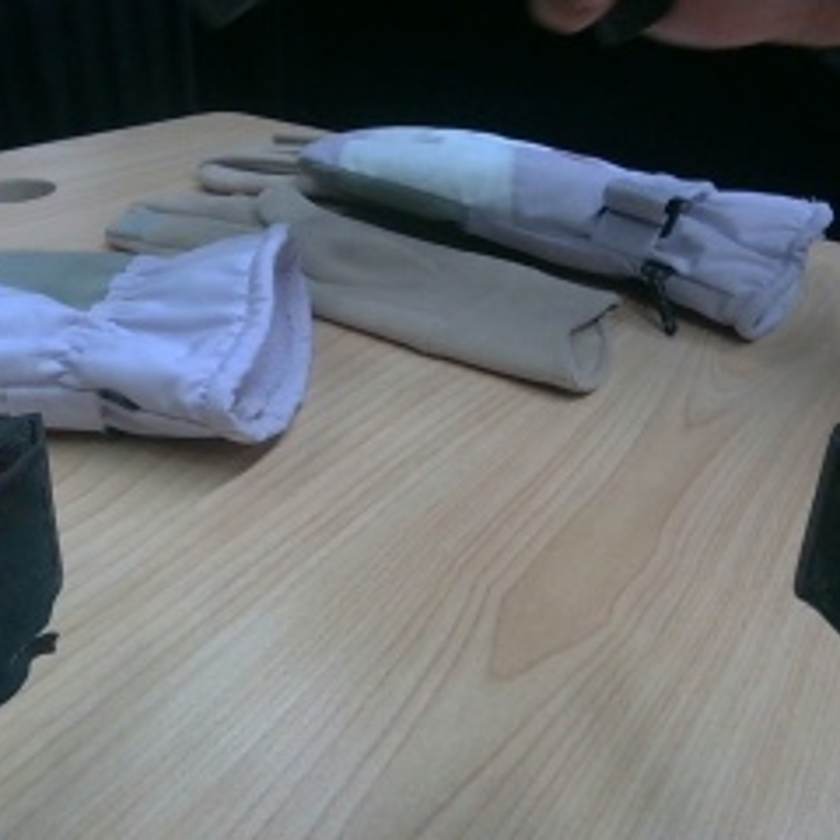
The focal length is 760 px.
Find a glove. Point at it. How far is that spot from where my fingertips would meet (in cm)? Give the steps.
Where the fingertips would meet: at (422, 471), depth ≈ 11.4 cm
Glove: at (607, 218), depth ≈ 32.4 cm
Ahead = object depth - fingertip depth = 32.4 - 11.4 = 21.0 cm
Right of the fingertips ≈ 9.7 cm
Down from the fingertips ≈ -9.4 cm
Straight-line distance = √(ahead² + right² + down²) = √(21.0² + 9.7² + (-9.4)²) = 25.0 cm
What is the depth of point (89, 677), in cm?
15.8
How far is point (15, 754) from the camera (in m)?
0.142
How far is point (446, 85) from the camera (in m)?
0.603
